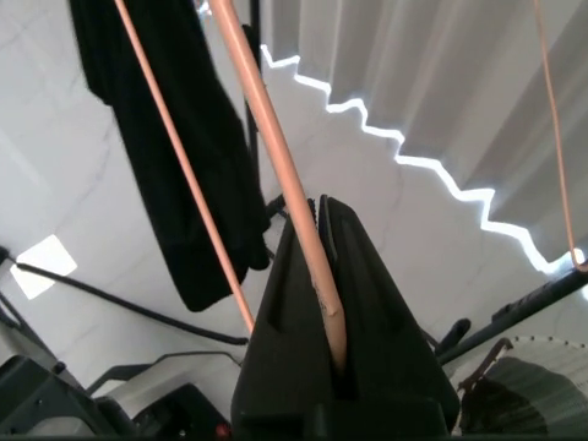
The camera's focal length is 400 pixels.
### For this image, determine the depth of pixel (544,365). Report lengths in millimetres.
906 mm

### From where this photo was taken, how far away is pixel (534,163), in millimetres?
1128 mm

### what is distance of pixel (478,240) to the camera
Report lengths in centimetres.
139.4 cm

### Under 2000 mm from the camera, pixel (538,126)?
yes

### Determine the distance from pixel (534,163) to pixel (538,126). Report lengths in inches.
4.5 in

